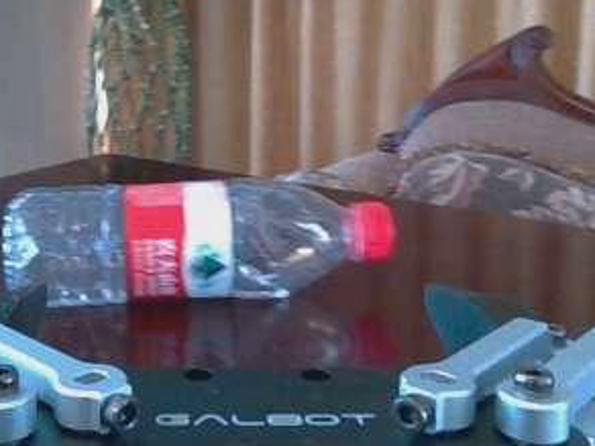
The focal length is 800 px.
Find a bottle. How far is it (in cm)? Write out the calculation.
Location: (106, 243)
Endpoints: (2, 248), (393, 233)
Apparent size = √((393 − 2)² + (248 − 233)²) = 391 px
Actual size ≈ 20.8 cm
Distance = focal length × actual size ÷ apparent size = 800 × 20.8 ÷ 391 = 42.6 cm
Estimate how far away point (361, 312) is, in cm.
40.7
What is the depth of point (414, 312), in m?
0.406
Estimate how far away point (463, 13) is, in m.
2.288
